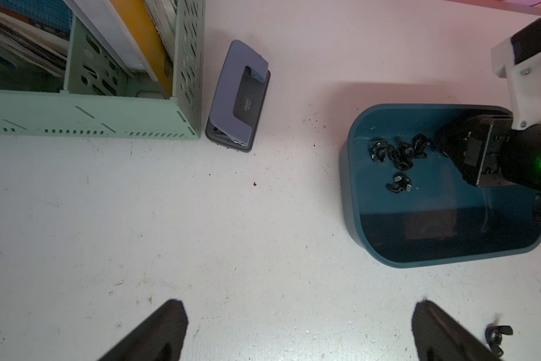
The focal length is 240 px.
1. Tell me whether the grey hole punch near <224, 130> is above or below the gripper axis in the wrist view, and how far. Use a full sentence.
To line the gripper up with the grey hole punch near <224, 130> in its own frame, it must move 0.6 in up.
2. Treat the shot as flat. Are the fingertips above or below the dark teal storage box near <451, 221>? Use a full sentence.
The fingertips appear below the dark teal storage box near <451, 221> in the shot.
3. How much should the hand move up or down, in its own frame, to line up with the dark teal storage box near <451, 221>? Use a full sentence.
For the arm to point straight at the dark teal storage box near <451, 221>, its up/down shift in the gripper's own frame is 4.4 in down.
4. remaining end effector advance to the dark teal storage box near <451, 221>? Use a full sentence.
The approach-axis offset between the TCP and the dark teal storage box near <451, 221> is 8.2 in.
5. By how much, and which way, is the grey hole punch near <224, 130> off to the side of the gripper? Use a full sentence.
The lateral move that lines the hand up with the grey hole punch near <224, 130> is 3.0 in to the left.
